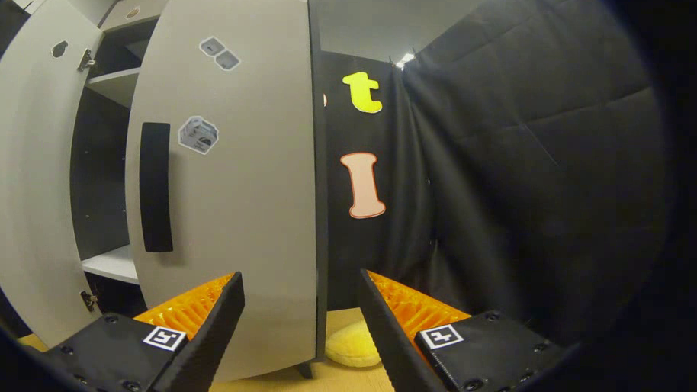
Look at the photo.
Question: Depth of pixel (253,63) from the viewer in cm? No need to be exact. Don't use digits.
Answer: Twenty-nine centimetres

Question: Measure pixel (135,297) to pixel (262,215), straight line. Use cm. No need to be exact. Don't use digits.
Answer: Sixty-three centimetres

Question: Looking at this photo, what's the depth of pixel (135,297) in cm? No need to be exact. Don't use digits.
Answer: Forty-seven centimetres

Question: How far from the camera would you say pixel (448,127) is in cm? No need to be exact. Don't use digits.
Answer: Ninety-nine centimetres

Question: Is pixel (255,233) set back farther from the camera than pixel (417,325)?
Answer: Yes

